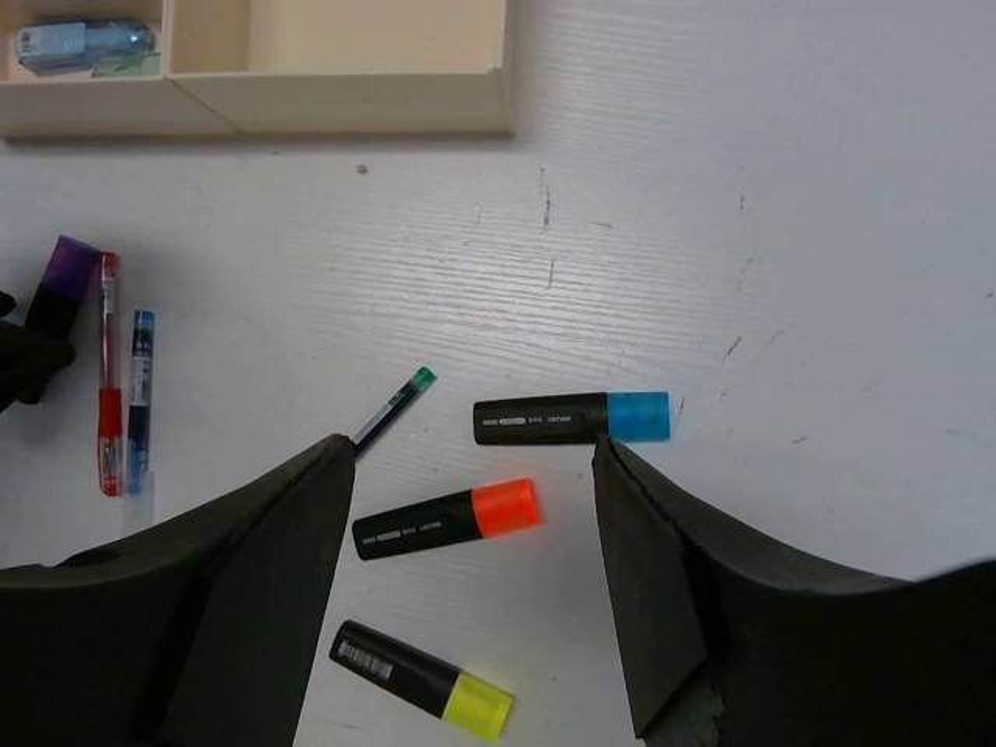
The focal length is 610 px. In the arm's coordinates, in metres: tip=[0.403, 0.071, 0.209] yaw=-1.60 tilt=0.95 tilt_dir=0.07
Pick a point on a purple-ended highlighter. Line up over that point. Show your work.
Purple-ended highlighter: pixel (64, 287)
Where the gripper would land: (532, 430)
Error right in the picture ≈ -0.284 m
Error up in the picture ≈ 0.082 m
Picture right, in the arm's axes = (cos(yaw), sin(yaw)) = (cos(-1.60), sin(-1.60)) = (-0.029, -1.000)
Picture up, in the arm's axes = (-sin(yaw), cos(yaw)) = (1.000, -0.029)
Move = error right * picture right + error up * picture up = -0.284 * (-0.029, -1.000) + 0.082 * (1.000, -0.029) = (0.090, 0.282) m
Target = tip + move = (0.403, 0.071) + (0.090, 0.282) = (0.493, 0.353) m
Length of the move = sqrt(0.090^2 + 0.282^2) = 0.296 m
Lined up to begin with (within 0.02 m)? 0.296 >= 0.02, so no
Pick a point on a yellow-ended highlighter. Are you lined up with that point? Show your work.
Yellow-ended highlighter: pixel (413, 676)
Where the gripper would land: (532, 430)
Error right in the picture ≈ -0.064 m
Error up in the picture ≈ -0.136 m
Picture right, in the arm's axes = (cos(yaw), sin(yaw)) = (cos(-1.60), sin(-1.60)) = (-0.029, -1.000)
Picture up, in the arm's axes = (-sin(yaw), cos(yaw)) = (1.000, -0.029)
Move = error right * picture right + error up * picture up = -0.064 * (-0.029, -1.000) + (-0.136) * (1.000, -0.029) = (-0.134, 0.068) m
Target = tip + move = (0.403, 0.071) + (-0.134, 0.068) = (0.269, 0.139) m
Length of the move = sqrt((-0.134)^2 + 0.068^2) = 0.150 m
Lined up (within 0.02 m)? 0.150 >= 0.02, so no
